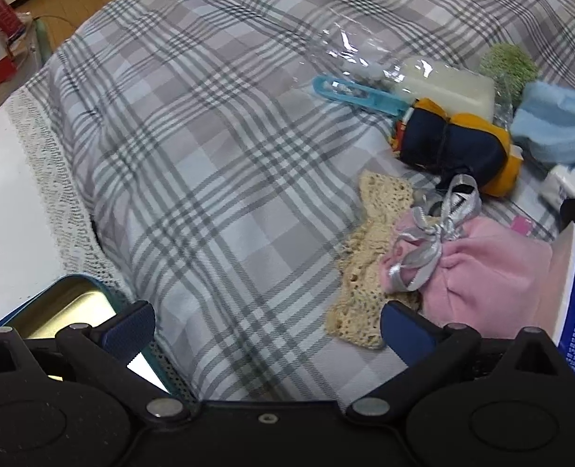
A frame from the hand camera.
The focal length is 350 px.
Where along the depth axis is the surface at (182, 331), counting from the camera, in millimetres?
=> 227 millimetres.
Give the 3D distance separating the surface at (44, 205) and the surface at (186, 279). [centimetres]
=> 25.6 centimetres.
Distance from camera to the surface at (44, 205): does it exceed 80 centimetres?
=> Nope.
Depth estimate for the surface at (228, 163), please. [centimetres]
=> 24.6 centimetres.
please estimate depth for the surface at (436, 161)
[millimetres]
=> 217 millimetres.
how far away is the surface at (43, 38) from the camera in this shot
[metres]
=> 0.649 metres.
